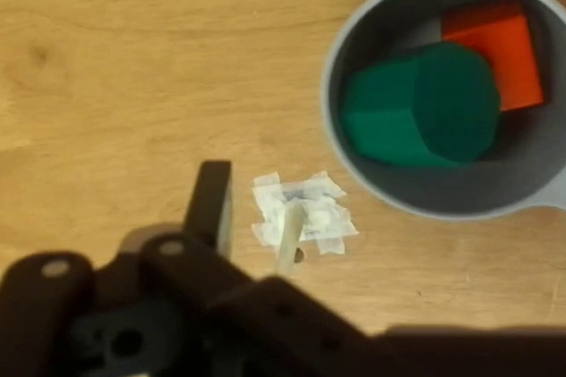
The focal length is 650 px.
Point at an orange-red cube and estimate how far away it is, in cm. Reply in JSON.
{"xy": [482, 26], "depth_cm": 21.9}
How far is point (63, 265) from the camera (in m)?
0.107
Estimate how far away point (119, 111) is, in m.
0.302
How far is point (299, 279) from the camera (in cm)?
32.0
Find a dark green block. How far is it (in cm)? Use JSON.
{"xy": [419, 114], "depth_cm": 19.6}
